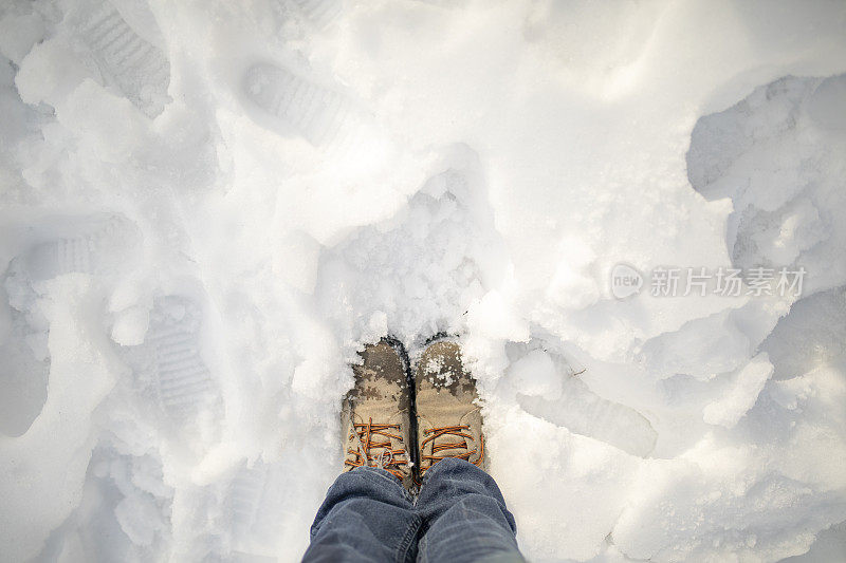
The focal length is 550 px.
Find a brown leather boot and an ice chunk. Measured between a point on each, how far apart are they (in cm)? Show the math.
Brown leather boot: at (379, 414), depth ~ 89.2 cm
Ice chunk: at (740, 393), depth ~ 80.3 cm
Gap across the image ~ 54.0 cm
Depth gap = 89.2 - 80.3 = 8.9 cm
Total distance = sqrt(gap across the image**2 + depth gap**2) = sqrt(54.0**2 + 8.9**2) = 54.7 cm
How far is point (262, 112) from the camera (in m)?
0.81
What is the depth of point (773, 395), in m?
0.83
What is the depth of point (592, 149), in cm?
74.4
